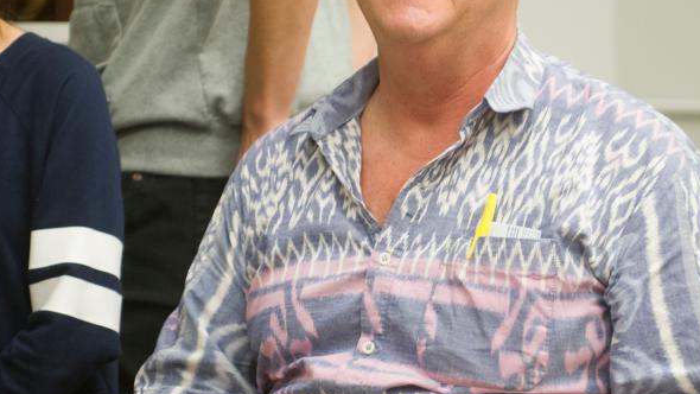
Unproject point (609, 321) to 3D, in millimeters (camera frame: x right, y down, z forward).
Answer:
(198, 95, 1378)

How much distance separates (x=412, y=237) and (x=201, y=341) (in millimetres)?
232

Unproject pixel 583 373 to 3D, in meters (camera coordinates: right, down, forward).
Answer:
(0.18, 0.13, 1.38)

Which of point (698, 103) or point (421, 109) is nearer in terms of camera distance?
point (421, 109)

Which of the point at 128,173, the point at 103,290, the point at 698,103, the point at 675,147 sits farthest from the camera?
the point at 698,103

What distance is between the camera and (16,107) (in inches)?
66.7

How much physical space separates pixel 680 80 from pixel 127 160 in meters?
3.27

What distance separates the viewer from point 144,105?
195 cm

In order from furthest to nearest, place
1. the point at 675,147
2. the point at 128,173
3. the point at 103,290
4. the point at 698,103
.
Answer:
the point at 698,103 > the point at 128,173 > the point at 103,290 > the point at 675,147

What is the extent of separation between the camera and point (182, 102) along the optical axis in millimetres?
1946

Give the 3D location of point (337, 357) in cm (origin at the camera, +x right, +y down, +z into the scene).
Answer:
(-1, 13, 144)

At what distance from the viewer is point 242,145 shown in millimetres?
1959

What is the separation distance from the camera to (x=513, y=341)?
1.38 m

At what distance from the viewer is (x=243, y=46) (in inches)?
77.8

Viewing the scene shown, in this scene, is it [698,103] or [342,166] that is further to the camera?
[698,103]

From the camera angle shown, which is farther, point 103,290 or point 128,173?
point 128,173

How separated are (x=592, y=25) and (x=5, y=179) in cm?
355

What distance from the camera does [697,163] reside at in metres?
1.39

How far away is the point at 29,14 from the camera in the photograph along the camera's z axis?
2.64 meters

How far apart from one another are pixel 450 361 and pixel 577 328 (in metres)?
0.10

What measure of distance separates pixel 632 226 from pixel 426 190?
0.18 m

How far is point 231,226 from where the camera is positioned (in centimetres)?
157

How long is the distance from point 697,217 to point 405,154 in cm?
26
